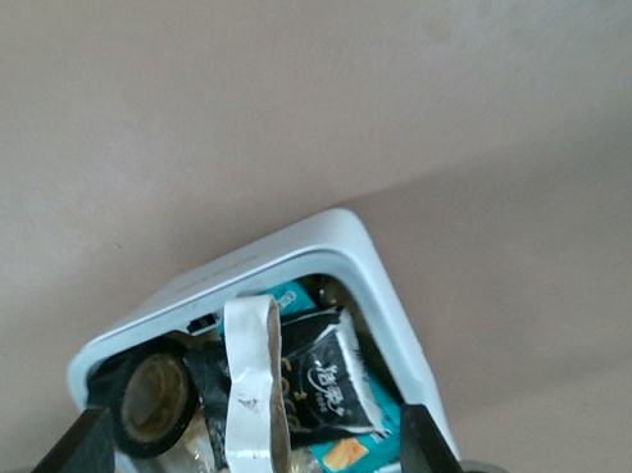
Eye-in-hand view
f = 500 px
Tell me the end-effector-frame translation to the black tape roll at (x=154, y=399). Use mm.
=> The gripper should go 57 millimetres left, 34 millimetres down and 85 millimetres forward.
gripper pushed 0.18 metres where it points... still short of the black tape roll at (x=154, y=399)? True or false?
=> False.
